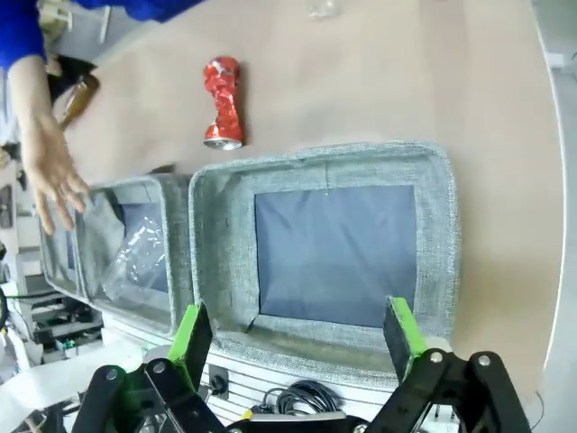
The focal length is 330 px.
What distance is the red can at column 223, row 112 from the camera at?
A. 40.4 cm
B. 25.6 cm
A.
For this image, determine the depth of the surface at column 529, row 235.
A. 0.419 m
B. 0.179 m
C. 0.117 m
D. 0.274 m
D.
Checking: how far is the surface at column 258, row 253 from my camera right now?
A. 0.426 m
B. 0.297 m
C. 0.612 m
A.
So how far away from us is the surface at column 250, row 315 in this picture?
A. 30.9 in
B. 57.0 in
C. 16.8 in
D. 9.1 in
C.
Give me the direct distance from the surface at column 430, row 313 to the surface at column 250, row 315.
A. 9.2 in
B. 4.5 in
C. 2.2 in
A.
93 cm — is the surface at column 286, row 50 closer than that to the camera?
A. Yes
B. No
A.
